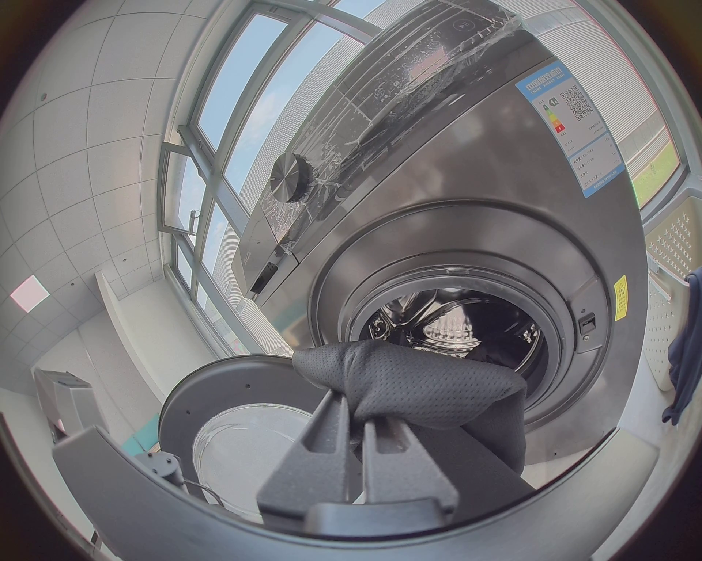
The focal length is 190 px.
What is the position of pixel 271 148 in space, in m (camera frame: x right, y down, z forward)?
(-0.537, -0.892, 1.069)

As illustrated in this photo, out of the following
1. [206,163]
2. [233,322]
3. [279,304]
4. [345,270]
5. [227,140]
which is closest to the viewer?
[345,270]

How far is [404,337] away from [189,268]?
3525 mm

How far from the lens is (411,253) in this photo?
194 millimetres

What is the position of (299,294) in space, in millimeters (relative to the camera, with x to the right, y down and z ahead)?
(-84, 23, 300)

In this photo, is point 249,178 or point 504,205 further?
point 249,178

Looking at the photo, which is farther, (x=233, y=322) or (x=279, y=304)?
(x=233, y=322)

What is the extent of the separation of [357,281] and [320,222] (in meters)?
0.09

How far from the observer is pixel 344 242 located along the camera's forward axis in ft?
0.72

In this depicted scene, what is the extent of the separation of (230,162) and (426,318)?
6.051 ft

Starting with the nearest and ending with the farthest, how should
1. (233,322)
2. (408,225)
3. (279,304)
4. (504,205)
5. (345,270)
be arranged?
(504,205) < (408,225) < (345,270) < (279,304) < (233,322)

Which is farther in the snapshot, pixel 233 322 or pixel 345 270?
pixel 233 322

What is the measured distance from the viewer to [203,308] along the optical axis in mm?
3118

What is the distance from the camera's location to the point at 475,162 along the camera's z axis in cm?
12.3

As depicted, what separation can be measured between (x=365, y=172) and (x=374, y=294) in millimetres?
141

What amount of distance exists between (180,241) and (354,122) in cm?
331.3

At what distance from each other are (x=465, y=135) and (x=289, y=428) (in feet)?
1.45

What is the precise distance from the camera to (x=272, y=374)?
291 millimetres

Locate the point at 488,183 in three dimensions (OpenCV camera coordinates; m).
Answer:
(0.114, -0.081, 0.126)

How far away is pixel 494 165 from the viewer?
0.12 metres

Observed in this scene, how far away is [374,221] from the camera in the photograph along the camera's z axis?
0.625 ft

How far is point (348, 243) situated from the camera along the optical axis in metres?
0.22

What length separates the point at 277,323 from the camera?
1.260 ft
